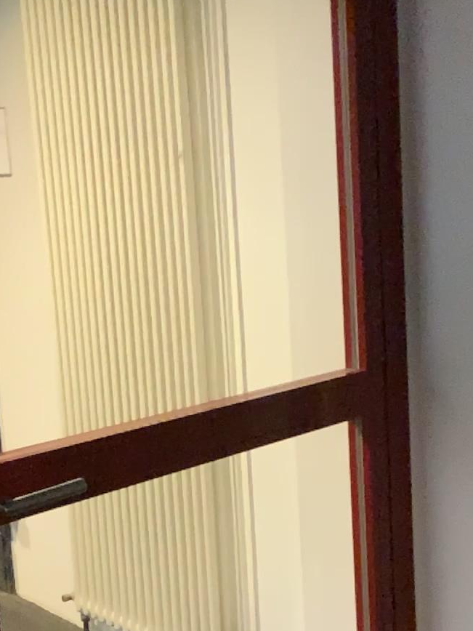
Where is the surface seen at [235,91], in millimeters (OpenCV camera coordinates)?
(0, -542, 2849)

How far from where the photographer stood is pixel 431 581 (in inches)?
91.2

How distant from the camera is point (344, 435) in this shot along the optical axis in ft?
7.74

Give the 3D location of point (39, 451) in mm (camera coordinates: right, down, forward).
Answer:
(-298, 206, 1767)

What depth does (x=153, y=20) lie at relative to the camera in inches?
115

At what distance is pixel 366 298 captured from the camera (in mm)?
2337

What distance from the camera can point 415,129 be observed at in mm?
2256

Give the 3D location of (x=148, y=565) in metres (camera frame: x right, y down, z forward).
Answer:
(-0.25, 0.71, 3.28)

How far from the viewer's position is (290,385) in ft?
7.62

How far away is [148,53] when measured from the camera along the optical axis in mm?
2956

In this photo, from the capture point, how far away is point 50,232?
11.6ft

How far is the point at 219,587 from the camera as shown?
3.12 m
